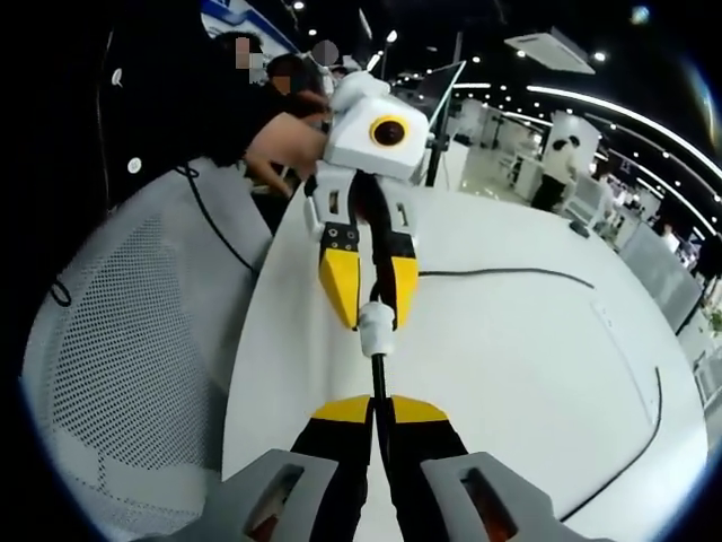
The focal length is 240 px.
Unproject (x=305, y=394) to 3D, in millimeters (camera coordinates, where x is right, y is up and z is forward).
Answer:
(-56, -99, 185)

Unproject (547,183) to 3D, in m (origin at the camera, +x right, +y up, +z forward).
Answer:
(2.391, 1.295, 2.360)

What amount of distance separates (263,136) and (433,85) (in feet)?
1.855

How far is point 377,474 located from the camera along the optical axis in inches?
5.42

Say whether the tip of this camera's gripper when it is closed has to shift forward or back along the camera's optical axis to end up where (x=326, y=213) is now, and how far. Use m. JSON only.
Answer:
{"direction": "forward", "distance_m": 0.028}

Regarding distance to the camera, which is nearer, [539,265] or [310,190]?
[310,190]

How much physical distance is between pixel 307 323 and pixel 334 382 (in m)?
0.073

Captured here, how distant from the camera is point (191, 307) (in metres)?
0.186

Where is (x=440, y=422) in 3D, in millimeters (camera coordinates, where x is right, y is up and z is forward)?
(26, -52, 74)

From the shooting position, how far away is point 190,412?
0.455 ft

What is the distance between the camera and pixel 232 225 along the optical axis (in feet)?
0.911

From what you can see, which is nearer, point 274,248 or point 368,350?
point 368,350

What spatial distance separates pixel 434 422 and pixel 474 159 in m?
4.977

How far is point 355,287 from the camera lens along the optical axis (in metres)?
0.142

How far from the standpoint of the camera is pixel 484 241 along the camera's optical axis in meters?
0.426

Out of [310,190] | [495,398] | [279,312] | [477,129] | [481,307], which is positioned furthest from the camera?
[477,129]

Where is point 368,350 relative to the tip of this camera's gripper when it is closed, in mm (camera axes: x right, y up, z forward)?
(-5, 22, 4)

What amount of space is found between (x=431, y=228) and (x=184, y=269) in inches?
15.74

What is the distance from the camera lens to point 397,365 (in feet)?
0.717

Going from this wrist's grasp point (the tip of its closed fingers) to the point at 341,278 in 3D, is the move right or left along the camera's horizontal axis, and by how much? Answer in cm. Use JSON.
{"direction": "left", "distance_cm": 2.1}

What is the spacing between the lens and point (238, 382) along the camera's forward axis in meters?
0.181

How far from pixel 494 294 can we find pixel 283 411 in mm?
303

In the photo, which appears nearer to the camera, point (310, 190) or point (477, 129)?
point (310, 190)

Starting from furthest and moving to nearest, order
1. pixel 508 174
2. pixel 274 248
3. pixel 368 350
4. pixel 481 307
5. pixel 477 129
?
pixel 477 129 → pixel 508 174 → pixel 274 248 → pixel 481 307 → pixel 368 350

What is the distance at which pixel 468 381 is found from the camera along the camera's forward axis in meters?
0.208

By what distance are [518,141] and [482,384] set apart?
17.741 feet

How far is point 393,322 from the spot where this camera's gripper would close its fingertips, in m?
0.041
